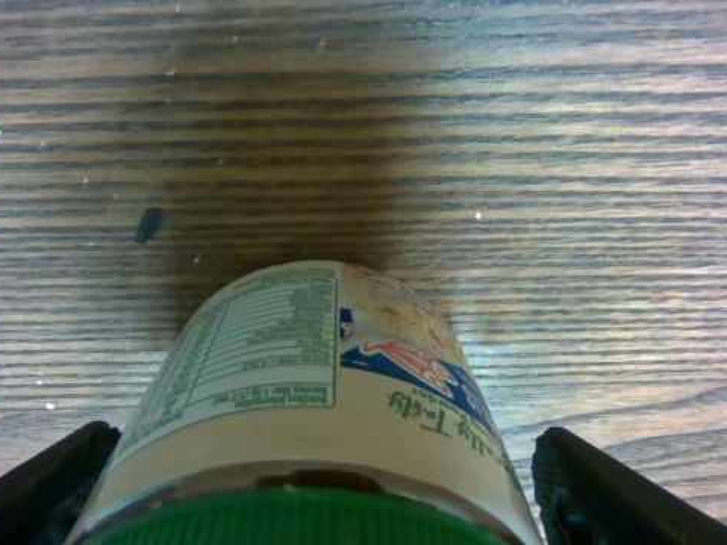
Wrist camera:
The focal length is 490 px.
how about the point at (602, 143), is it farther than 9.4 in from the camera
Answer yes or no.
no
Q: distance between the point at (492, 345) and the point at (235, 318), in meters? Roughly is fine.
0.06 m
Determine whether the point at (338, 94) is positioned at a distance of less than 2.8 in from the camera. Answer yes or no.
no
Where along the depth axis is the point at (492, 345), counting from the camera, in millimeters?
117 mm
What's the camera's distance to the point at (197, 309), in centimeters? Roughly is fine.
10 cm
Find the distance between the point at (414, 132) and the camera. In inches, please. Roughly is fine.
4 in
